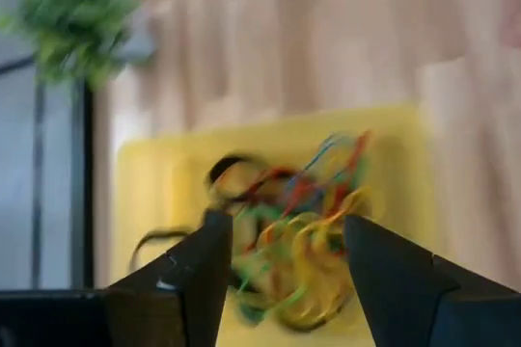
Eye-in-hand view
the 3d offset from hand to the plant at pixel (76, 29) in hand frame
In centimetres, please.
left: 17.4 cm, then up: 8.3 cm, then forward: 19.5 cm

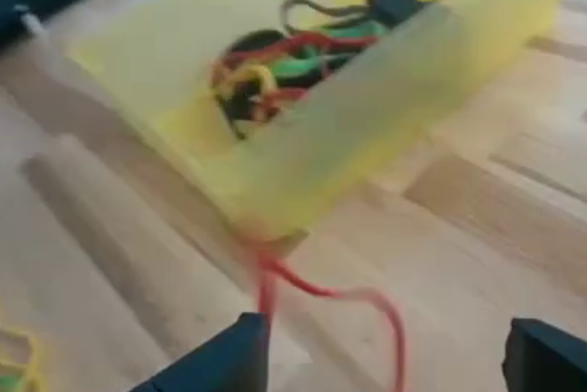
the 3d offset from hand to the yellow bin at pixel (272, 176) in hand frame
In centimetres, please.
left: 4.2 cm, then up: 0.3 cm, then forward: 12.6 cm

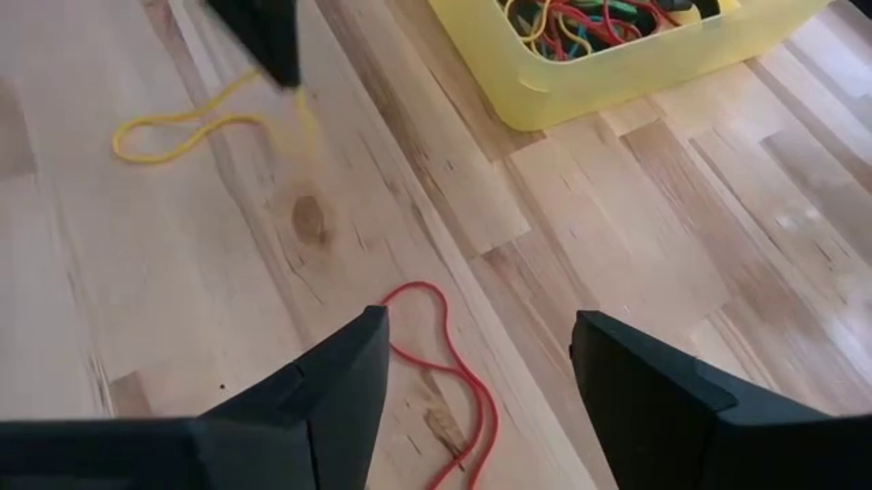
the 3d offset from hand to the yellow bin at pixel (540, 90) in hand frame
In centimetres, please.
right: 3.9 cm, then up: 5.1 cm, then forward: 14.9 cm

